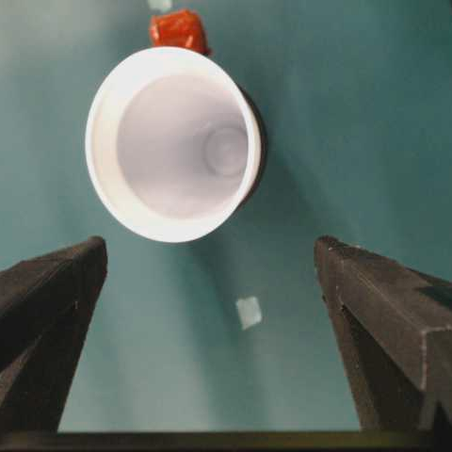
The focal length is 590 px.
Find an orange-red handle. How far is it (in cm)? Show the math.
Pixel: (178, 31)
Edge pixels: (149, 23), (204, 33)
Apparent size = √((204 − 149)² + (33 − 23)²) = 56 px
Actual size ≈ 2.5 cm
Depth = focal length × actual size ÷ apparent size = 590 × 2.5 ÷ 56 = 26.3 cm
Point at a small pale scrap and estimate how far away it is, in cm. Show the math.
Pixel: (249, 312)
Edge pixels: (245, 297), (253, 326)
Apparent size = √((253 − 245)² + (326 − 297)²) = 30 px
Actual size ≈ 1.8 cm
Depth = focal length × actual size ÷ apparent size = 590 × 1.8 ÷ 30 = 35.4 cm
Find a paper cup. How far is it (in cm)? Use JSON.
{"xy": [174, 141], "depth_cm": 30.6}
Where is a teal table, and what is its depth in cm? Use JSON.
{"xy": [374, 113], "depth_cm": 33.0}
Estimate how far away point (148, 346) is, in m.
0.35
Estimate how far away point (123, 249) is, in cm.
34.4
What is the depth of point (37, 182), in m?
0.34
